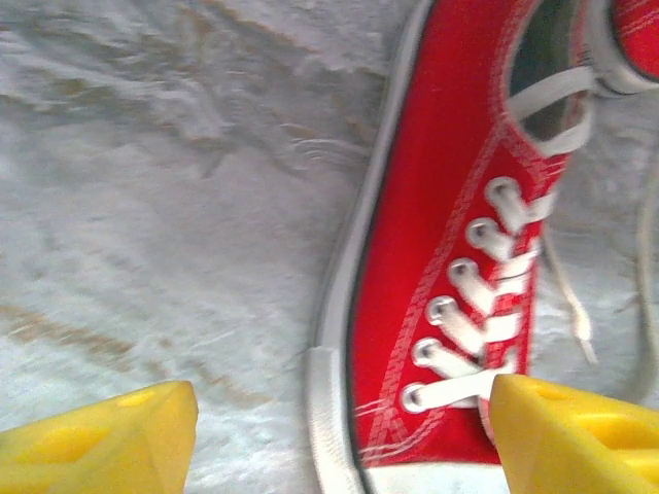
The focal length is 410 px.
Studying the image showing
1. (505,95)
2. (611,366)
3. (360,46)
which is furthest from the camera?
(611,366)

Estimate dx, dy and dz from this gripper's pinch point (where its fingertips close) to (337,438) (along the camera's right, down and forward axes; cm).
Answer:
(0.0, 3.0, 4.3)

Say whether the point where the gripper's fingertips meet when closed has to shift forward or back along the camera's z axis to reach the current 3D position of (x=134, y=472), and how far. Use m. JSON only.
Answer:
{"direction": "back", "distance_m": 0.025}

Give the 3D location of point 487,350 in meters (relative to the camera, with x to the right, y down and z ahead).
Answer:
(0.053, 0.036, 0.141)

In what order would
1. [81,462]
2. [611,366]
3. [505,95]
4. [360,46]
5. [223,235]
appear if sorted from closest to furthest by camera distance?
[81,462] → [505,95] → [223,235] → [360,46] → [611,366]

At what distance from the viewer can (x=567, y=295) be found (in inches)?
8.74

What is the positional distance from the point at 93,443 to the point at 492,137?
128 millimetres

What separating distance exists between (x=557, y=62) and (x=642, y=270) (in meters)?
0.183

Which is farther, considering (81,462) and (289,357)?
(289,357)

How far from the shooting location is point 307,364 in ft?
0.536

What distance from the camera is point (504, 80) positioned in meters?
0.128

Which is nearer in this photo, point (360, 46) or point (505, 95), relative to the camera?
point (505, 95)

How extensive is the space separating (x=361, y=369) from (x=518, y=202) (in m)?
0.075

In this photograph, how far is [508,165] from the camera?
4.90 inches

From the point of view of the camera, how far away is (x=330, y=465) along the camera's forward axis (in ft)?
0.458

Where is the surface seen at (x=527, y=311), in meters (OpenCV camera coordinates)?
(0.072, 0.024, 0.149)

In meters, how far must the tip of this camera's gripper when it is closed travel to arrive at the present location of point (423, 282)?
0.060

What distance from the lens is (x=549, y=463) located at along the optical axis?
0.226 ft

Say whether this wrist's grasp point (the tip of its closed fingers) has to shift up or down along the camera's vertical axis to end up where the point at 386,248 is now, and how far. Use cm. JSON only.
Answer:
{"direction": "up", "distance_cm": 3.5}

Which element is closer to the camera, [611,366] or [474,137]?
[474,137]

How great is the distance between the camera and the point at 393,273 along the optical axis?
141 mm

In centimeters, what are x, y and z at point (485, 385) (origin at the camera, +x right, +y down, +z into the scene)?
(5.3, 4.8, 14.0)

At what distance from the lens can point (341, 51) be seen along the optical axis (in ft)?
0.574

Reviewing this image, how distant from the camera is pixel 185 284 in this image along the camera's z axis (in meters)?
0.147

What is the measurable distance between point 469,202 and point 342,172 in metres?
0.061

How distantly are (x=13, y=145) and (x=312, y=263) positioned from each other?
10.9 cm
